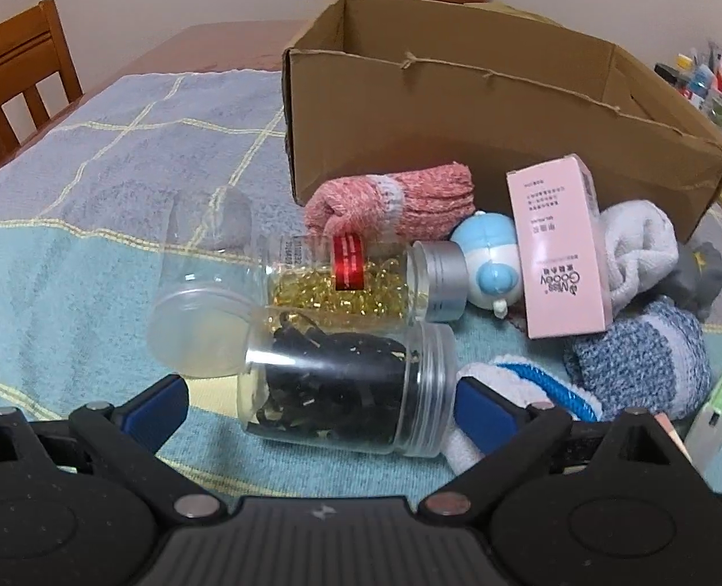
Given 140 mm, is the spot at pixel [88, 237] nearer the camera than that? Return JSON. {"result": false}
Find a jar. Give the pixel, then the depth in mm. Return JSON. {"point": [348, 386], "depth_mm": 145}
